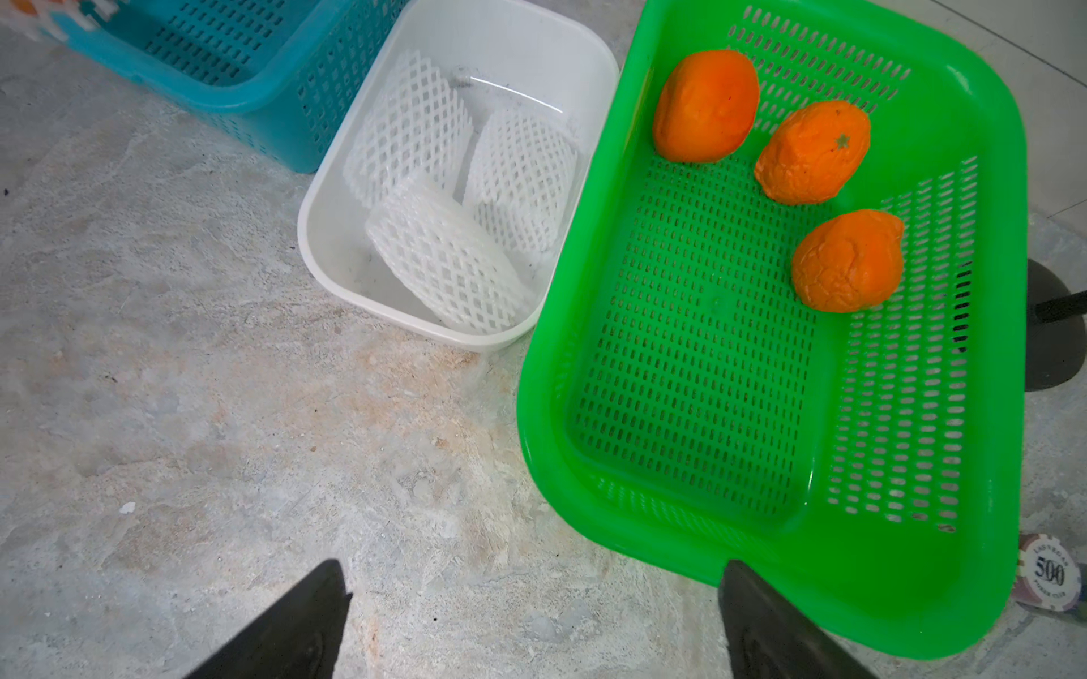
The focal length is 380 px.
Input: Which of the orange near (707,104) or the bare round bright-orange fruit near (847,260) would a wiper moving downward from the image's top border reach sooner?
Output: the orange
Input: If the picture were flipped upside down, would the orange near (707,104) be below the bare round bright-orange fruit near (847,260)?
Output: yes
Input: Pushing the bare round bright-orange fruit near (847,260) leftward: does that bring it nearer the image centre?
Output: yes
